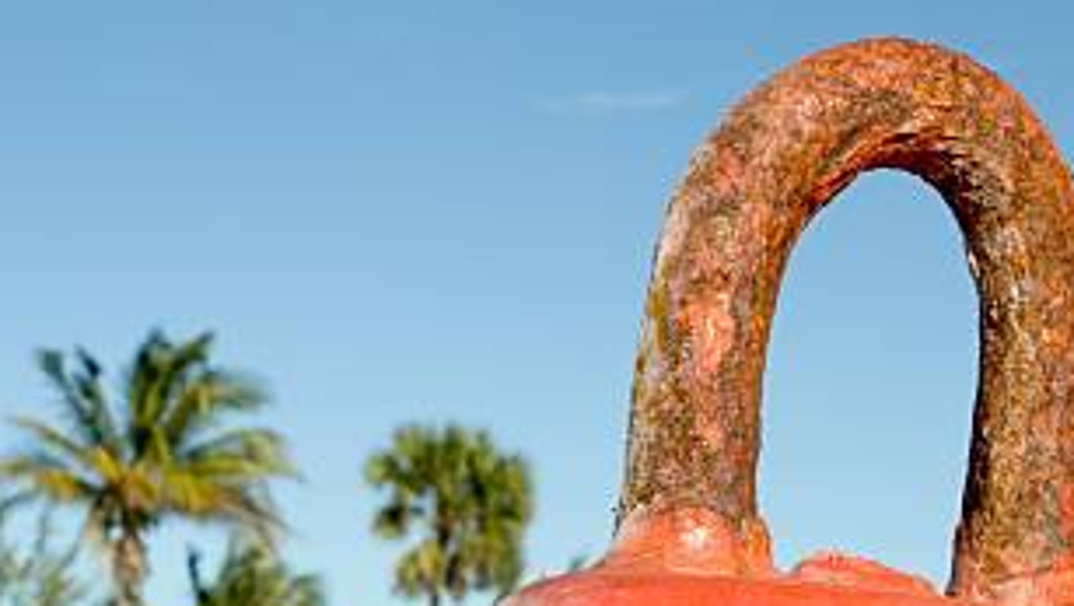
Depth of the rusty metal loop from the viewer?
44 inches
